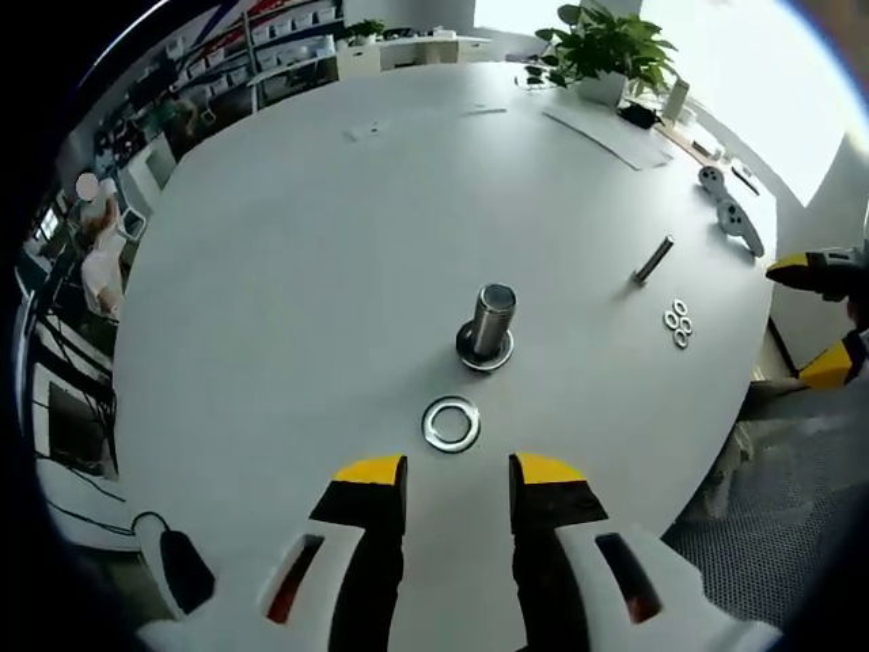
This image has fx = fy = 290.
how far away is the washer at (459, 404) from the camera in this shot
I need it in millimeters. 178
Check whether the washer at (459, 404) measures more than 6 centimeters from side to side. no
